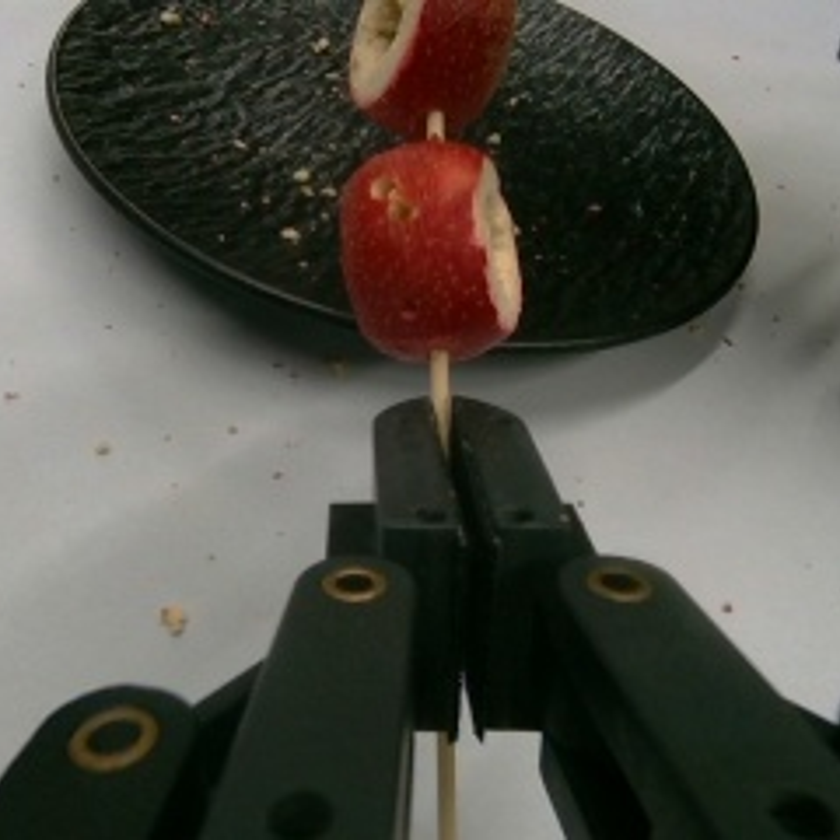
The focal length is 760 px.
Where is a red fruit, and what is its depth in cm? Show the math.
Position in the image: (421, 215)
Edges: (413, 145), (442, 346)
Size in pixels = √((442 - 413)² + (346 - 145)²) = 203 px
Real size ≈ 2.5 cm
Depth = focal length · real size / size in pixels = 760 · 2.5 / 203 = 9.4 cm
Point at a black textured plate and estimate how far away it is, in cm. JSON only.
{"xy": [218, 134], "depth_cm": 21.3}
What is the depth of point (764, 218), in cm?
26.3
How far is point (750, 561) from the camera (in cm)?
16.8
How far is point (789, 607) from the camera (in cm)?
16.3
